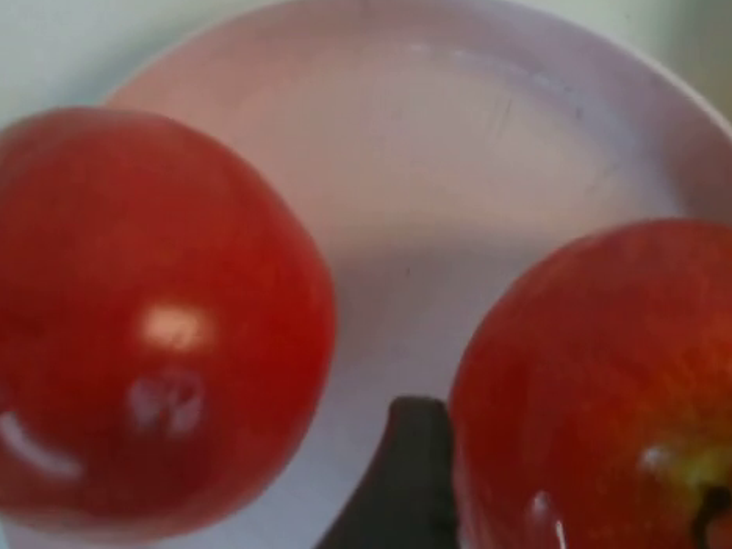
The depth at the spot at column 157, row 236 is 6 in.
Measured from the camera, the spot at column 341, row 215 is 9 in away.
Depth-wise, of the spot at column 166, row 515 and the spot at column 402, row 545, the nearer is the spot at column 402, row 545.
The estimated depth of the spot at column 627, row 401 from the camera is 6 in.
Between the spot at column 35, row 186 and the spot at column 653, row 39, the object deeper in the scene is the spot at column 653, row 39.
From the spot at column 402, row 545 to the spot at column 35, row 186 it is 5 in.
A straight line from the spot at column 653, row 39 to the spot at column 341, row 215 would be 3 in long.
